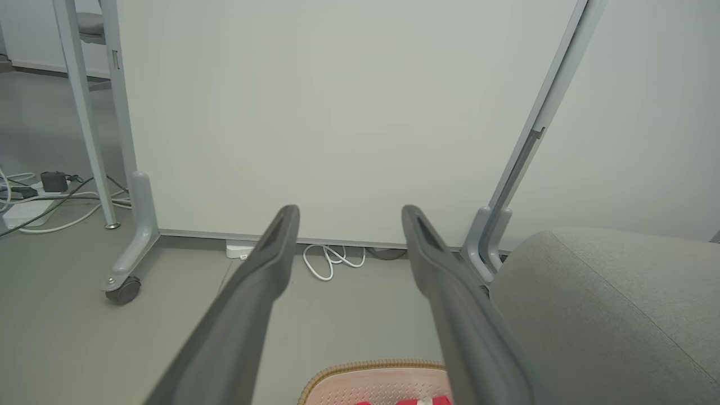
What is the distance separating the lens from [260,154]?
2.223ft

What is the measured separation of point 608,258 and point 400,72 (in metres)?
0.55

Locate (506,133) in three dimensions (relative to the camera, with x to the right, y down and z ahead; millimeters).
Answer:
(398, -169, 747)

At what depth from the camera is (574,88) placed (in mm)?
707

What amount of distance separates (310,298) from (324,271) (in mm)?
111

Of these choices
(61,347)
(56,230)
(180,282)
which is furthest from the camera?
(56,230)

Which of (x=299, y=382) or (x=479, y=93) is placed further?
(x=479, y=93)

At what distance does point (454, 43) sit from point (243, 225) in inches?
27.83

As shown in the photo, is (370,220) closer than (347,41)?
No

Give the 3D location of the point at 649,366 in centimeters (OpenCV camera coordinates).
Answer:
(38.9, 23.2, 34.3)

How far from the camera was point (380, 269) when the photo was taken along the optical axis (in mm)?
875

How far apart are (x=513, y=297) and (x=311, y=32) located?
0.72 m

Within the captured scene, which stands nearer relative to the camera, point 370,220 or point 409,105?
point 409,105

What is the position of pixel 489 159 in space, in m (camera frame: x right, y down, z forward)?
(0.366, -0.101, 0.780)

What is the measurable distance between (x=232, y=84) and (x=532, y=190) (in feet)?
2.94

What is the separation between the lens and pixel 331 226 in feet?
2.66

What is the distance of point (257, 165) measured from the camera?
0.69 meters

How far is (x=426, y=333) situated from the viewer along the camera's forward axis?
695 mm

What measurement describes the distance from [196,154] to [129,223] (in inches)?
16.54

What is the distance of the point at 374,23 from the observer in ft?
1.90

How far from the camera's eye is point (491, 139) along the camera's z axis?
750mm

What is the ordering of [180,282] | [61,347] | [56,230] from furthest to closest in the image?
[56,230]
[180,282]
[61,347]

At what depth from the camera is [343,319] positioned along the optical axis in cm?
68.4
